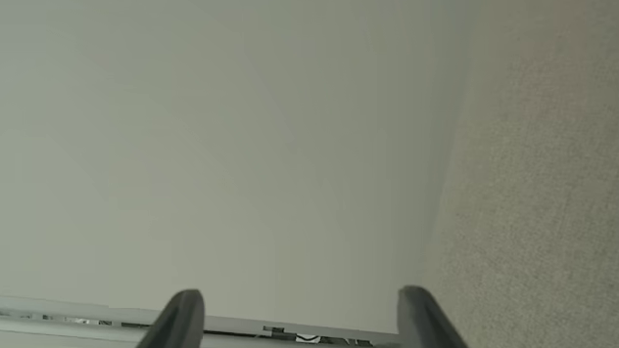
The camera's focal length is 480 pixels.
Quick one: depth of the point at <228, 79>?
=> 68.6 centimetres
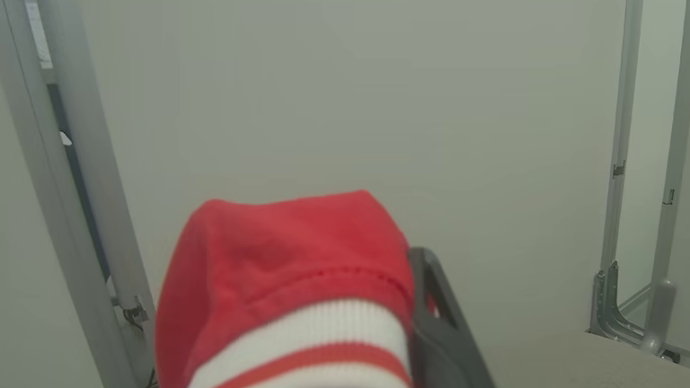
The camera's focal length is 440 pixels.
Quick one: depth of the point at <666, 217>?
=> 87.3 centimetres
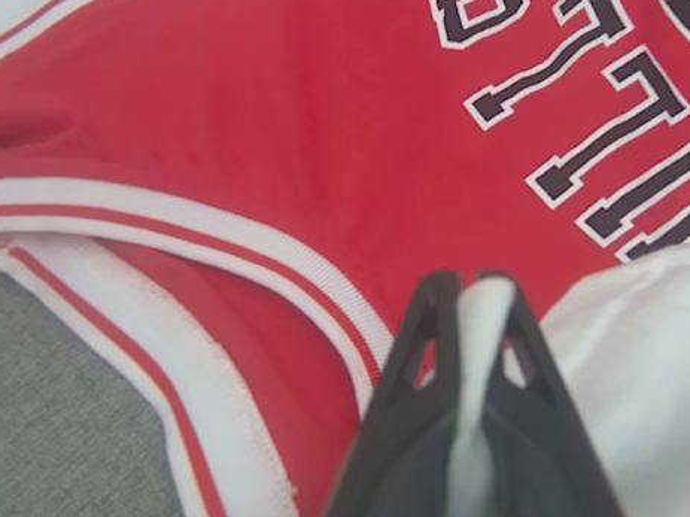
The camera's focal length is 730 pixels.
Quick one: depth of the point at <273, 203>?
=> 20.0 centimetres
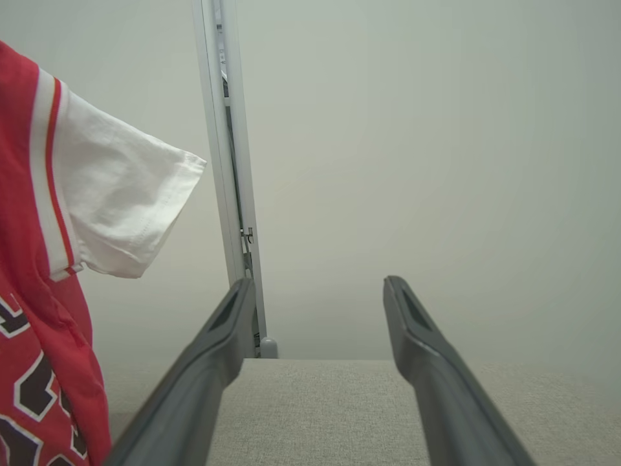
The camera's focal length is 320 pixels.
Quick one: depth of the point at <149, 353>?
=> 76.4 centimetres
